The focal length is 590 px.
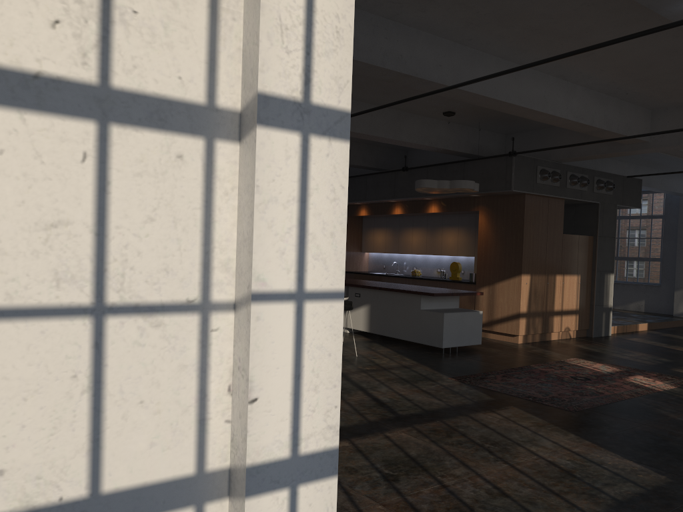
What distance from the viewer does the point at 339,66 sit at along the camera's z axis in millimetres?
2274

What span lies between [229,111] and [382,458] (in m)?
3.18

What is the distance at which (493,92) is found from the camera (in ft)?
23.2

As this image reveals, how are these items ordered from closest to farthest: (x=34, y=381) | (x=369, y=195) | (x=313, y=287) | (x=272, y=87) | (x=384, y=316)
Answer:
(x=34, y=381) < (x=272, y=87) < (x=313, y=287) < (x=384, y=316) < (x=369, y=195)

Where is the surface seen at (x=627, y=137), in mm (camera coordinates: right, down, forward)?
(3723, -1876, 8440)

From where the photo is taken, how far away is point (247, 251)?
212 cm

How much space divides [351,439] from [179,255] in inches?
130

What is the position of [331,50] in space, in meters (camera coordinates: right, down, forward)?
(-0.13, -0.83, 2.25)

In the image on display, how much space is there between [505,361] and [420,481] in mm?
5044

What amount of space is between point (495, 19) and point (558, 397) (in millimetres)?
4138

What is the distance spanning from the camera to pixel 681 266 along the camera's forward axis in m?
17.1

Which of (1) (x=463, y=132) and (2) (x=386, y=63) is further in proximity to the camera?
(1) (x=463, y=132)

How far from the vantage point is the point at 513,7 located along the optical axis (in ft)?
18.6

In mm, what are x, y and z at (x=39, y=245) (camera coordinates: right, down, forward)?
(-998, -73, 1799)

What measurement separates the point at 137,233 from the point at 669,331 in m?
13.8

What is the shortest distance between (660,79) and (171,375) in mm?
7780

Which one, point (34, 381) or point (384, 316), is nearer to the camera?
point (34, 381)

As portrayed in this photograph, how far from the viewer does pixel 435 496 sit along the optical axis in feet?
12.6

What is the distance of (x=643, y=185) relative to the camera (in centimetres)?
1491

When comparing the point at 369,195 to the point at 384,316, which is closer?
the point at 384,316

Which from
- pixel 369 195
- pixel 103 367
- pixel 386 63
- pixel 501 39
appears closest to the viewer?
pixel 103 367

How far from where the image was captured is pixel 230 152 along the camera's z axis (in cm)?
216

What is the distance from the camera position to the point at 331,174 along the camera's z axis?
7.46ft
